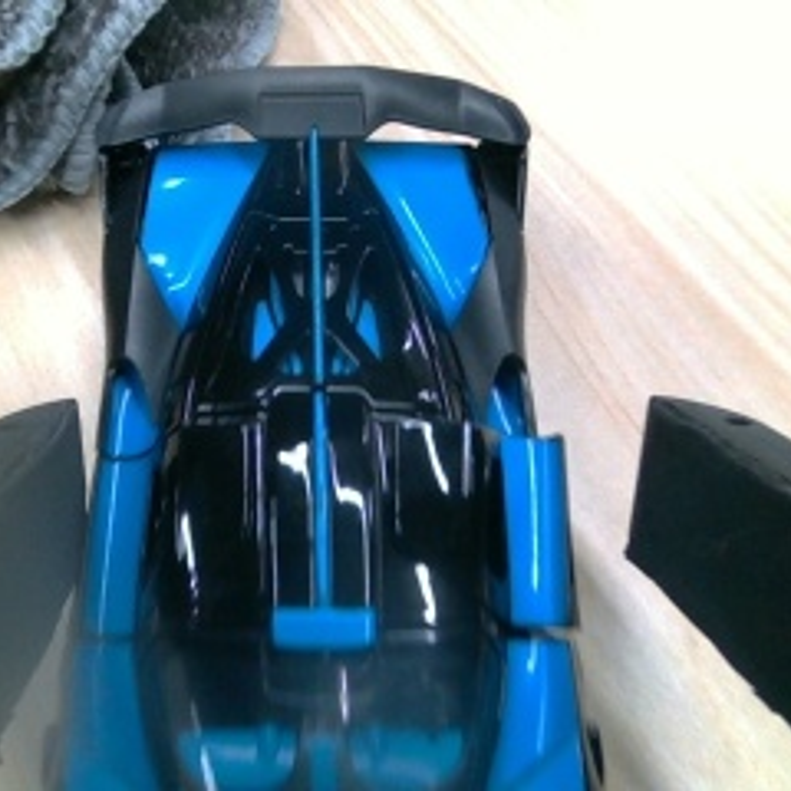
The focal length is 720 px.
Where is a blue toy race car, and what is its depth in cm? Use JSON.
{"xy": [324, 647], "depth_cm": 7.3}
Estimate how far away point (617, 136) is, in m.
0.15
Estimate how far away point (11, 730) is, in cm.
10.7
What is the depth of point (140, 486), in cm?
8.3
